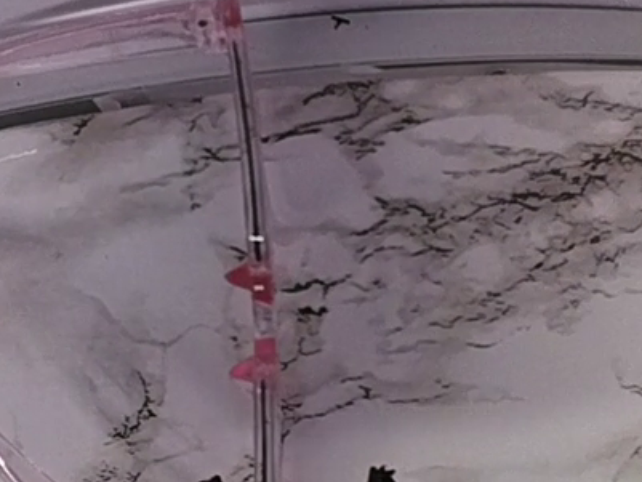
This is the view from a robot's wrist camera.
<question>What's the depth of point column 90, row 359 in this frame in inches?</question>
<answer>5.3 in.</answer>
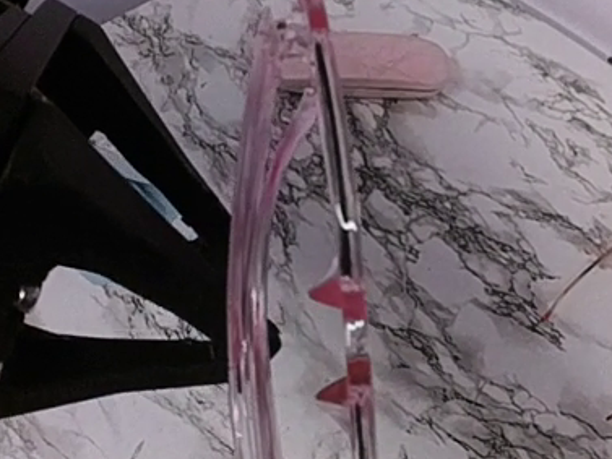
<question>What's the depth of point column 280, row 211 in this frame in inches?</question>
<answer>16.6 in.</answer>
